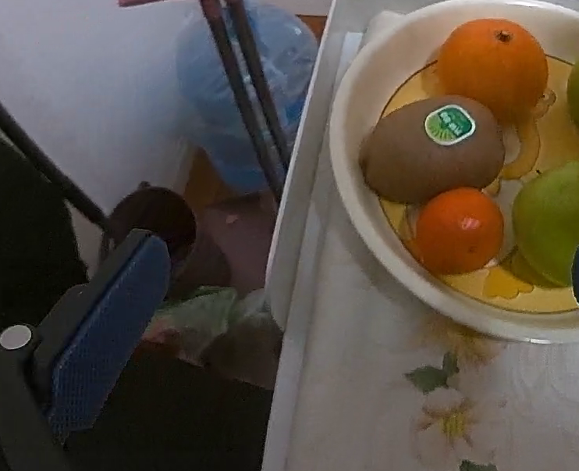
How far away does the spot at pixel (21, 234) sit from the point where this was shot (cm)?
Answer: The depth is 39.6 centimetres.
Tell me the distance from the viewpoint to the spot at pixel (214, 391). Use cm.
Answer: About 37.1 centimetres from the camera.
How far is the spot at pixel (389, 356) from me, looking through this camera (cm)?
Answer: The depth is 19.4 centimetres.
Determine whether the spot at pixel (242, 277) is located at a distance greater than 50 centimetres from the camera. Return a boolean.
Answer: True
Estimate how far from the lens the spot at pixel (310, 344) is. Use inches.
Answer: About 7.8 inches from the camera.
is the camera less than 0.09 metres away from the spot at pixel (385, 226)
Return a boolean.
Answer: False
